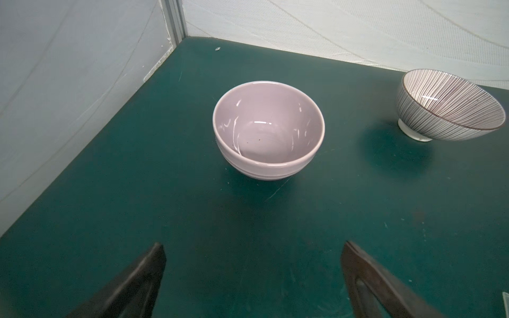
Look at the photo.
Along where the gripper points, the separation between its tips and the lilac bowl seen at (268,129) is 6.4 inches.
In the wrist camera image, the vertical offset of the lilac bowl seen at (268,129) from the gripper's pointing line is 0.3 inches up.
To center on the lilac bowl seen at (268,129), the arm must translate right.
